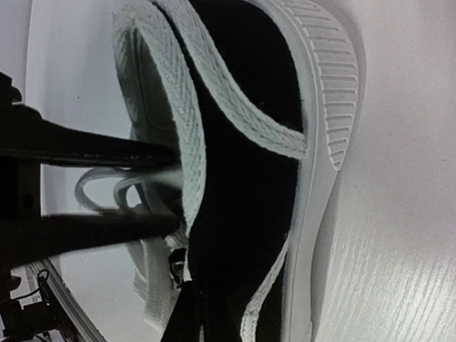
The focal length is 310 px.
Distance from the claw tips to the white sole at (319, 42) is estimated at 3.7 inches.
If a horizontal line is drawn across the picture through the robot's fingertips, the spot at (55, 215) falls above it.
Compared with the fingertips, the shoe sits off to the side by 0.4 inches to the right.
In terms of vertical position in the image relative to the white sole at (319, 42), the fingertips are further down.
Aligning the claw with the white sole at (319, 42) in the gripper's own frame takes 1.6 inches to the right and 2.8 inches up.
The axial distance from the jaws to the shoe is 0.9 inches.
